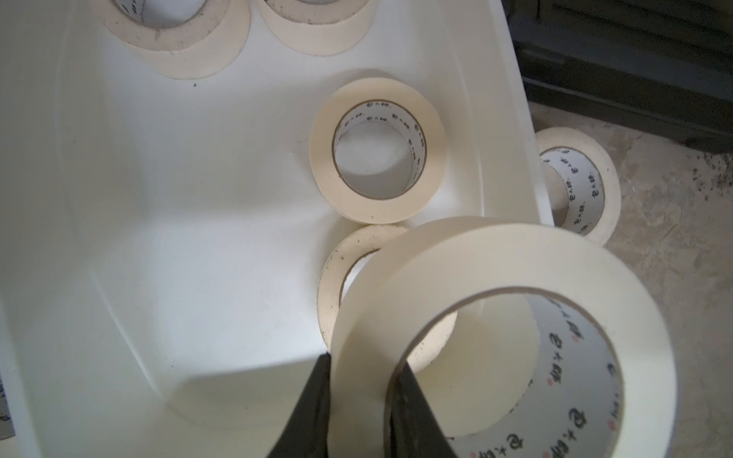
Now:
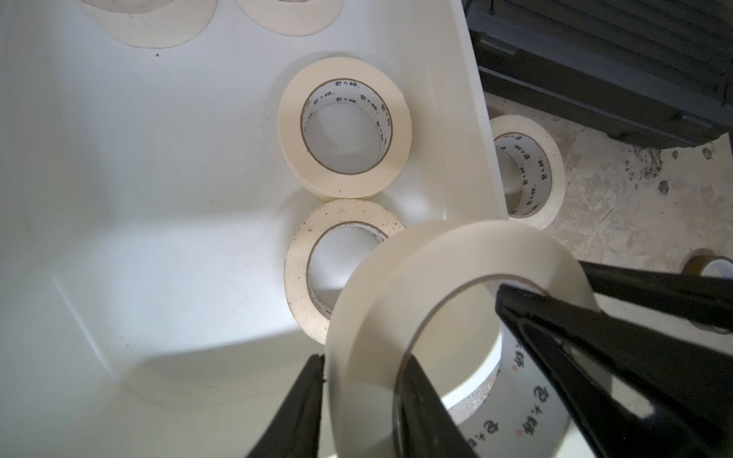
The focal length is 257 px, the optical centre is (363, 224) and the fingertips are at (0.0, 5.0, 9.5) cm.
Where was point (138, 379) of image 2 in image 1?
[182, 399]
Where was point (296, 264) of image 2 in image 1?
[328, 293]
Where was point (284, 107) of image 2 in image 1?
[315, 131]
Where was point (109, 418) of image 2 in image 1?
[156, 439]
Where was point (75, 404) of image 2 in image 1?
[127, 427]
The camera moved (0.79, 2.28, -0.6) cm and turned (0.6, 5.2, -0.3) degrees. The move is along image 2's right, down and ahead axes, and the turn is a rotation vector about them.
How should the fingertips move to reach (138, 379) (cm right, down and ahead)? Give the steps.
Match in image 1: (182, 399)
Lens distortion: small
Without the rotation = (182, 399) rotated by (-0.6, -5.2, 0.3) degrees = (142, 415)
Shift in y = 415 - 379 = 36 px
Pixels from centre = 415 - 224 = 191 px
Depth = (focal length * move down - pixels from centre * move ahead) / shift = (257 * 2.28 - 191 * (-0.6)) / 36 = (585.96 - (-114.6)) / 36 = 700.56 / 36 = 19.5 cm
Right of the camera ~ -17.1 cm
Down from the camera ~ 11.0 cm
From the fingertips = (right, down, depth) - fingertips = (-17.1, 11.0, 19.5) - (0.0, 5.0, 9.5) = (-17.1, 6.0, 10.0) cm
Would closing now pinch that exact spot? no
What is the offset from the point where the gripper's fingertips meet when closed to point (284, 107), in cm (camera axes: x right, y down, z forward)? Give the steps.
Match in image 1: (315, 131)
Lens distortion: small
Without the rotation = (315, 131) rotated by (-0.6, -5.2, 0.3) degrees = (291, 132)
Shift in y = 132 - 107 = 25 px
Pixels from centre = 132 - 224 = -92 px
Depth = (focal length * move down - pixels from centre * move ahead) / shift = (257 * 2.28 - (-92) * (-0.6)) / 25 = (585.96 - 55.2) / 25 = 530.76 / 25 = 21.2 cm
Right of the camera ~ -6.5 cm
Down from the camera ~ -9.0 cm
From the fingertips = (right, down, depth) - fingertips = (-6.5, -9.0, 21.2) - (0.0, 5.0, 9.5) = (-6.5, -14.0, 11.7) cm
Would closing now pinch that exact spot? no
